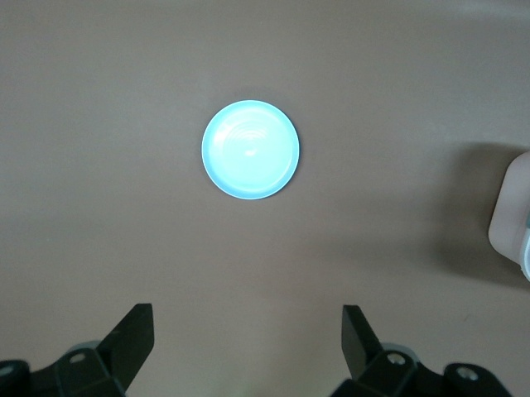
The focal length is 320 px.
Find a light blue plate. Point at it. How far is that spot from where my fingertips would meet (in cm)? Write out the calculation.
Where the fingertips would meet: at (247, 323), depth ≈ 16.4 cm
Light blue plate: at (251, 146), depth ≈ 61.2 cm
Forward = object depth − fingertip depth = 61.2 − 16.4 = 44.8 cm
Right of the fingertips ≈ -2.1 cm
Down from the fingertips ≈ -16.7 cm
Total distance = √(forward² + right² + down²) = √(44.8² + (-2.1)² + (-16.7)²) = 47.9 cm
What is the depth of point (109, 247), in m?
0.677
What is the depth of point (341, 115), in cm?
60.0
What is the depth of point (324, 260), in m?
0.641
